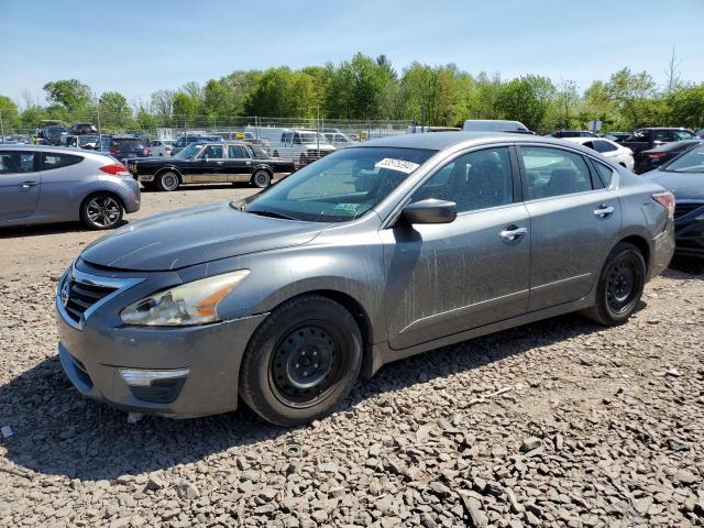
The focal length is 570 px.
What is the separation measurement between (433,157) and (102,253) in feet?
6.85

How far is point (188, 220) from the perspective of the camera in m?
3.66

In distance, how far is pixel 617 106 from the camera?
5725cm

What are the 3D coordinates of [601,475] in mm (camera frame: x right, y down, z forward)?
(1199, 1019, 2744)

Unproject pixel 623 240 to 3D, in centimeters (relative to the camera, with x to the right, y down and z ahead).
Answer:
(220, -19, 462)

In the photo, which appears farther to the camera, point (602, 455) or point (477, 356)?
point (477, 356)

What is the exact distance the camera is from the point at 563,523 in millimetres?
2434

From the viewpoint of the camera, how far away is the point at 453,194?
375cm

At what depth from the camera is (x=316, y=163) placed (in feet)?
14.7

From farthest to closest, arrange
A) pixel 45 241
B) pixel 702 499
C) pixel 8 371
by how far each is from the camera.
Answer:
pixel 45 241
pixel 8 371
pixel 702 499

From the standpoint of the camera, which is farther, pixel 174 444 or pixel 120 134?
pixel 120 134

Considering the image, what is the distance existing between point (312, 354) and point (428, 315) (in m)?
0.81

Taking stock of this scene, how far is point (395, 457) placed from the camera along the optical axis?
9.56ft

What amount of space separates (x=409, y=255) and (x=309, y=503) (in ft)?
4.87

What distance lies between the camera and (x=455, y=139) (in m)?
3.98

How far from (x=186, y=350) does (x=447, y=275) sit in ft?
5.35

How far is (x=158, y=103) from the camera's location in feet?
202

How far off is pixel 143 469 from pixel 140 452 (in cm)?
15

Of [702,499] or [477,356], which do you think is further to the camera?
[477,356]

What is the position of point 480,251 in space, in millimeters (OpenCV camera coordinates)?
(826, -82, 3674)

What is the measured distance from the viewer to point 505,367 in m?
4.00

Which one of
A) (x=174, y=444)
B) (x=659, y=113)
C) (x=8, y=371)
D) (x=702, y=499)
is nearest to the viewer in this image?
(x=702, y=499)

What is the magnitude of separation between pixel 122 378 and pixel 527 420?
2208mm
